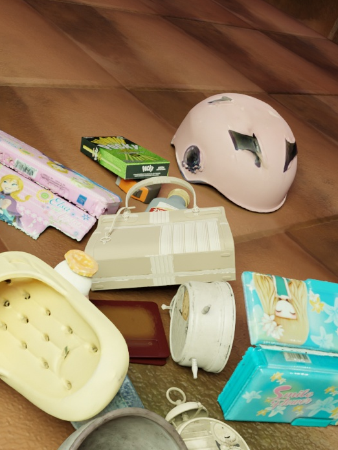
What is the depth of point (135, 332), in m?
0.67
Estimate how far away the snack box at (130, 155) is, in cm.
96.7
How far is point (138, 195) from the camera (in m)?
0.93
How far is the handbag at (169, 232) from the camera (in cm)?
78.1
